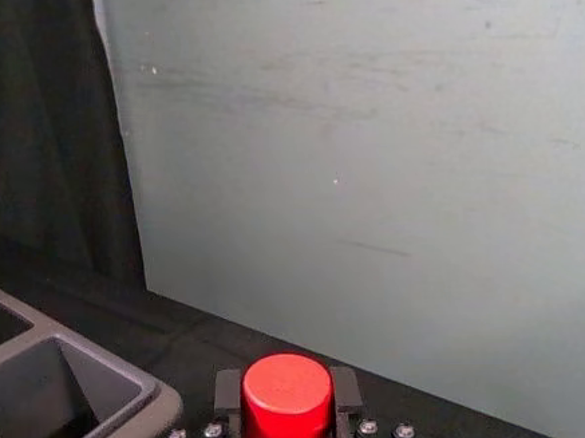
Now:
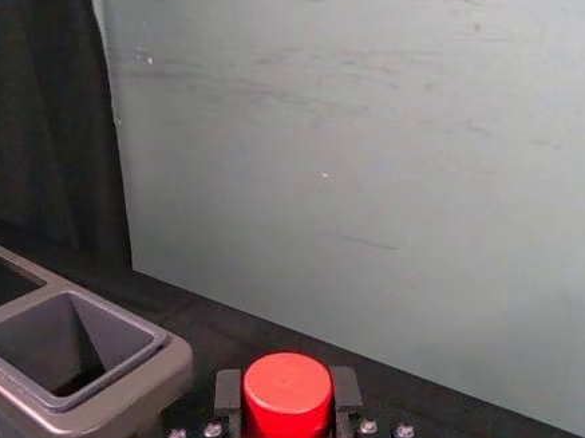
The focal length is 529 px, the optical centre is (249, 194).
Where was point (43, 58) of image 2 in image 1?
[47, 72]
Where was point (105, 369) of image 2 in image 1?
[94, 419]
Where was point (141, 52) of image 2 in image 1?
[145, 63]
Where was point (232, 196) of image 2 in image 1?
[241, 205]
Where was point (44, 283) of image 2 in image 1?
[31, 325]
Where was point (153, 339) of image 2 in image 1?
[141, 391]
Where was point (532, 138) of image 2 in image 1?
[549, 138]
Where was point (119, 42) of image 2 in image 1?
[123, 52]
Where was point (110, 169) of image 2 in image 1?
[118, 181]
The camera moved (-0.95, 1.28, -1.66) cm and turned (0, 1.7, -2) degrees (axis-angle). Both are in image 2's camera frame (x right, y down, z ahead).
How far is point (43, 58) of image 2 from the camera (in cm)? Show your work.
Same point in image 1: (47, 72)
Lens distortion: small
With the camera's turn undone = (47, 72) rotated by (0, -1.7, 2) degrees = (33, 63)
Shift in x = 33 - 43 = -10 px
Pixels from centre = 33 - 249 = -216 px
Depth = (focal length * move right - pixels from centre * move ahead) / shift = (529 * (-0.95) - (-216) * (-1.66)) / (-10) = (-502.55 - 358.56) / (-10) = -861.11 / (-10) = 86.1 cm
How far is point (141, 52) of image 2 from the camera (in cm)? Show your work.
Same point in image 1: (145, 63)
Lens distortion: small
With the camera's turn undone = (145, 63) rotated by (0, -1.7, 2) degrees = (133, 58)
Shift in x = 133 - 141 = -8 px, too small to triangulate
Depth ~ 87.9 cm
